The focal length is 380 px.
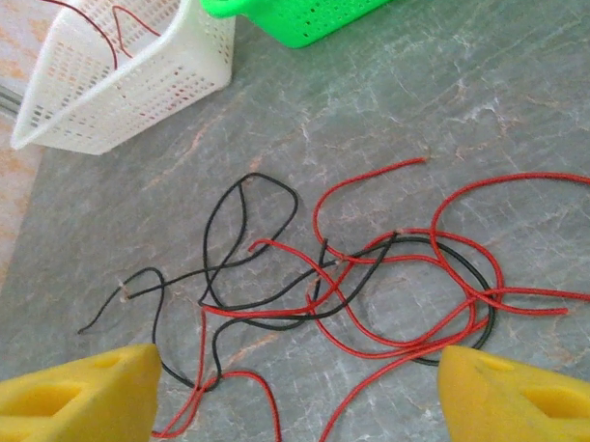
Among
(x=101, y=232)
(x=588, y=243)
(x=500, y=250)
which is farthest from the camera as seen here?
(x=101, y=232)

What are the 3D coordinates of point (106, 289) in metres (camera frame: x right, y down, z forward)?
(-0.226, 0.082, 0.452)

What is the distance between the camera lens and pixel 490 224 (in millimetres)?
233

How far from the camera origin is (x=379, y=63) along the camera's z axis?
0.328 metres

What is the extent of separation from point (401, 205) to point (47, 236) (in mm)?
569

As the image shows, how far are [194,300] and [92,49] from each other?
1.634 ft

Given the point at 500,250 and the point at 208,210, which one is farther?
the point at 208,210

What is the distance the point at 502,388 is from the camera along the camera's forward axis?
68 mm

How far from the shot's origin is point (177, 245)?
402 millimetres

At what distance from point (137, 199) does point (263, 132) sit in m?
0.202

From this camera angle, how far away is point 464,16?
0.294 meters

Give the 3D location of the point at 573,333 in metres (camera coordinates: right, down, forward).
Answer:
(0.145, 0.059, 0.193)

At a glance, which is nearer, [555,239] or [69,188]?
[555,239]

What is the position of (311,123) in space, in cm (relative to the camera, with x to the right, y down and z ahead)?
(1.5, -9.1, 35.1)

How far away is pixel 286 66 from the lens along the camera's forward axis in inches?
15.71

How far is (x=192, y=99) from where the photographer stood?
1.504ft

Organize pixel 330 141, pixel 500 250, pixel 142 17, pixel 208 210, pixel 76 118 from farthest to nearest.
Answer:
pixel 142 17, pixel 76 118, pixel 208 210, pixel 330 141, pixel 500 250

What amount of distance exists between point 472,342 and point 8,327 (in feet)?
2.117

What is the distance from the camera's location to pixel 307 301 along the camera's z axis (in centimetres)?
26.2

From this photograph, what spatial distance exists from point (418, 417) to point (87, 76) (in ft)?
2.149

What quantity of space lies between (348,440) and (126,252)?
33.4 cm

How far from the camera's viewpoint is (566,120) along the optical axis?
228 millimetres

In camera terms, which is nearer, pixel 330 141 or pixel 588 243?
pixel 588 243
